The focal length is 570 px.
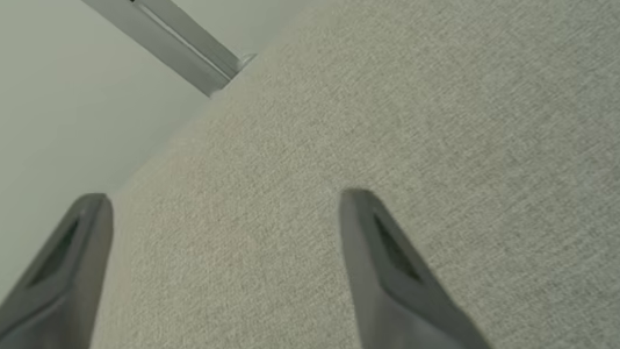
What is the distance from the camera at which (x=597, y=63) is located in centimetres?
23.3

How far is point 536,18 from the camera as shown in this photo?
0.265 meters

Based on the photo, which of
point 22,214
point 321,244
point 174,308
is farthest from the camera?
point 22,214

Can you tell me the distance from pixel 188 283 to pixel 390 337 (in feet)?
0.840

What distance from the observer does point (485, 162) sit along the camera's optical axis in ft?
0.789

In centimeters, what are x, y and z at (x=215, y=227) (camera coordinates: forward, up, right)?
(33.8, -3.2, -5.7)

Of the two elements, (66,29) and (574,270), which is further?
(66,29)

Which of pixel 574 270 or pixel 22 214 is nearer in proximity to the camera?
pixel 574 270

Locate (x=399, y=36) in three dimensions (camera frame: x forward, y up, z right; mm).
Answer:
(323, 75, 48)

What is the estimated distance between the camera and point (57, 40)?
72.4cm

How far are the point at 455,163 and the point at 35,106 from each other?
27.49 inches

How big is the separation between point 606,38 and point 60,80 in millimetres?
701

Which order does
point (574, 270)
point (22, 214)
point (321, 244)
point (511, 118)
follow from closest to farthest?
1. point (574, 270)
2. point (511, 118)
3. point (321, 244)
4. point (22, 214)

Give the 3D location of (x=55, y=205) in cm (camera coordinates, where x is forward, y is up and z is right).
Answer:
(87.6, -5.2, -41.3)

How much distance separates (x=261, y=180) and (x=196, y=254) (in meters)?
0.059

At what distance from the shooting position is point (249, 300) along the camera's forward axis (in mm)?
284

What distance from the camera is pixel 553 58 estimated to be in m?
0.247

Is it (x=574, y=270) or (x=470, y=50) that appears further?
(x=470, y=50)

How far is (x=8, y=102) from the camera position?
76.0 centimetres

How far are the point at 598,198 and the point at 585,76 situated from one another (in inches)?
2.10

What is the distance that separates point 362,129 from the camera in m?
0.300

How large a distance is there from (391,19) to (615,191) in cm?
17.6

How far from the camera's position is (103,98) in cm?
78.9
